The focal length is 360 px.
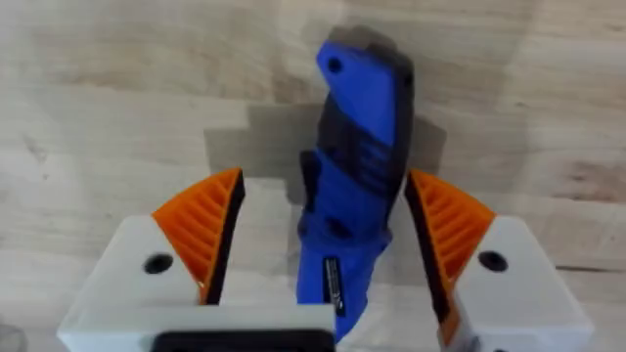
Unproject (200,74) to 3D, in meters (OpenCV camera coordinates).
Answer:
(-0.062, -0.051, 0.190)

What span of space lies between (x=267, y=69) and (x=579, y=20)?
150 mm

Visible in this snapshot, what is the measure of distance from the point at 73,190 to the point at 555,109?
29.4 centimetres

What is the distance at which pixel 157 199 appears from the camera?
237 mm

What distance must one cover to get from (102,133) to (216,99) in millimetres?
76

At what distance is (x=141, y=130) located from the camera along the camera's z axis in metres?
0.209

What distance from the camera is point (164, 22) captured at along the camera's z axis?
0.579ft

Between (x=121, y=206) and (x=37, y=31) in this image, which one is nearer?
(x=37, y=31)

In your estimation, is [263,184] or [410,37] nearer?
[410,37]

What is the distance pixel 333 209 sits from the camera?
0.185 m

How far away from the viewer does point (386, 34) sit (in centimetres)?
17.4

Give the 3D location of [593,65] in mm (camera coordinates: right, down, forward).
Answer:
(137, -53, 177)

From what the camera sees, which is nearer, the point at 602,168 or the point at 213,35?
the point at 213,35

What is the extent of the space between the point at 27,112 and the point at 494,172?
275 millimetres

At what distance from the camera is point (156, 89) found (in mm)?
195

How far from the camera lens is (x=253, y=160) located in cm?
21.7

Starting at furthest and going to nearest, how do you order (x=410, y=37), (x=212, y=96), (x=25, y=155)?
(x=25, y=155)
(x=212, y=96)
(x=410, y=37)

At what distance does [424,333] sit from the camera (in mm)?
300

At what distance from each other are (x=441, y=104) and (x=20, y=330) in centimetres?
40.8

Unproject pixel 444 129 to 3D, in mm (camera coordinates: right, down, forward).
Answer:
(71, -23, 199)

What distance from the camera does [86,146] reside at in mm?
217

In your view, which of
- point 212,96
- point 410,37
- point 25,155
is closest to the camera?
point 410,37

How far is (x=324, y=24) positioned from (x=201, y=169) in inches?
4.47
